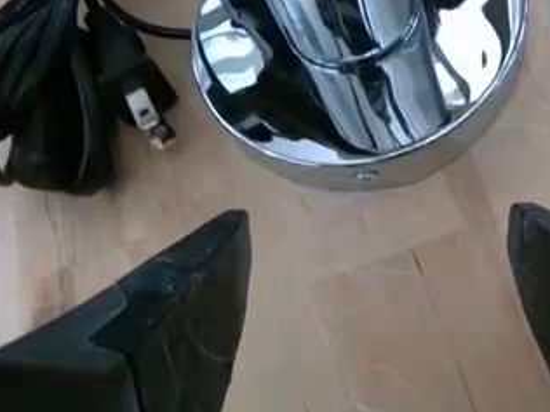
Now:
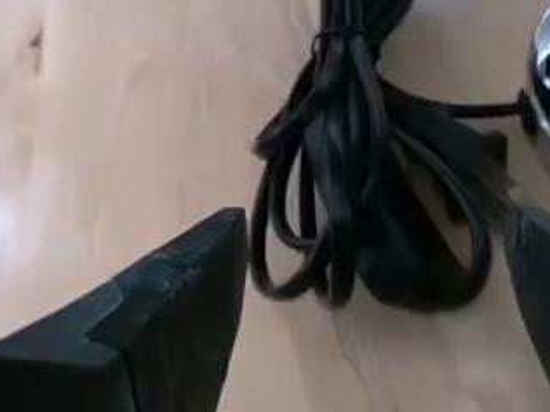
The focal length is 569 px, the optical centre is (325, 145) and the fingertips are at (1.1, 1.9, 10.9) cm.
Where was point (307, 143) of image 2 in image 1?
out of view
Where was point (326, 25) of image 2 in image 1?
out of view
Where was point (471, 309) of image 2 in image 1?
[123, 189]
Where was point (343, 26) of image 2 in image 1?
out of view
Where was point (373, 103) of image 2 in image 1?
[54, 21]
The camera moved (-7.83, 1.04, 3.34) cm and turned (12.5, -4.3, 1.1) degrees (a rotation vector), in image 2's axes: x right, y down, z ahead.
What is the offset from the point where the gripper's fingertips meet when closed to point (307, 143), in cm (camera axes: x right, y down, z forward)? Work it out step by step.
In image 1: out of view, so can't triangulate
Depth by eye ≈ 15.0 cm
Right of the camera = (x - centre x) · depth / focal length = (307 - 325) · 15.0 / 569 = -0.5 cm
Down from the camera = (y - centre y) · depth / focal length = (143 - 145) · 15.0 / 569 = -0.1 cm
From the fingertips = (right, down, depth) - fingertips = (-0.5, -0.1, 15.0) - (1.1, 1.9, 10.9) = (-1.6, -2.0, 4.1) cm
Would the fingertips close on that exact spot? no
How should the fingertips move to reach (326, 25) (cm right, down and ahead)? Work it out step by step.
In image 1: out of view, so can't triangulate
Depth by eye ≈ 17.6 cm
Right of the camera = (x - centre x) · depth / focal length = (326 - 325) · 17.6 / 569 = 0.0 cm
Down from the camera = (y - centre y) · depth / focal length = (25 - 145) · 17.6 / 569 = -3.7 cm
From the fingertips = (right, down, depth) - fingertips = (0.0, -3.7, 17.6) - (1.1, 1.9, 10.9) = (-1.1, -5.6, 6.7) cm
Would the fingertips close on that exact spot? no
